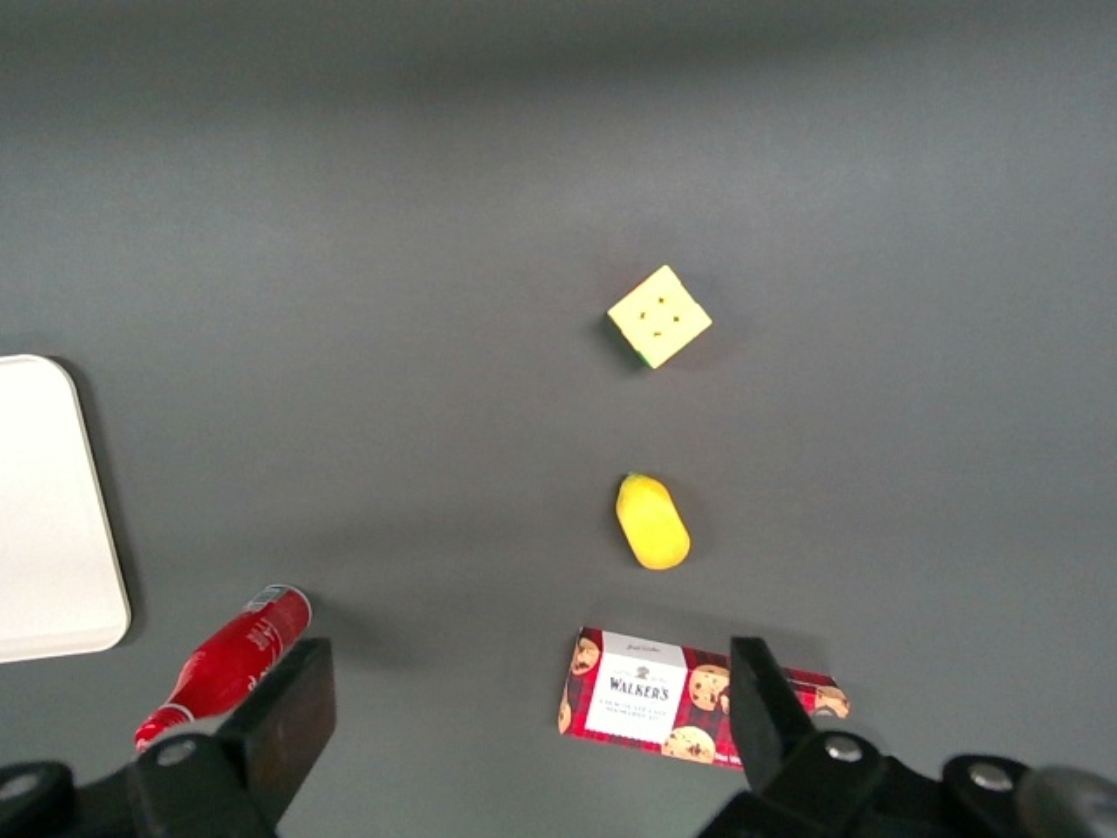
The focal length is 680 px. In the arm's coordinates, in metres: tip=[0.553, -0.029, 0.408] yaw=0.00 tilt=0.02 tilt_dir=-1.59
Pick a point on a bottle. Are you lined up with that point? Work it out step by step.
Bottle: at (229, 669)
Where the gripper would land: (557, 407)
Gap right in the image ≈ -0.241 m
Gap up in the image ≈ -0.173 m
Image right, in the arm's axes = (cos(yaw), sin(yaw)) = (cos(0.00), sin(0.00)) = (1.000, 0.000)
Image up, in the arm's axes = (-sin(yaw), cos(yaw)) = (0.000, 1.000)
Move = gap right × image right + gap up × image up = -0.241 × (1.000, 0.000) + (-0.173) × (0.000, 1.000) = (-0.241, -0.173) m
Goal = tip + move = (0.553, -0.029) + (-0.241, -0.173) = (0.312, -0.202) m
Length of the move = √((-0.241)² + (-0.173)²) = 0.297 m
Lined up (within 0.02 m)? 0.297 ≥ 0.02, so no
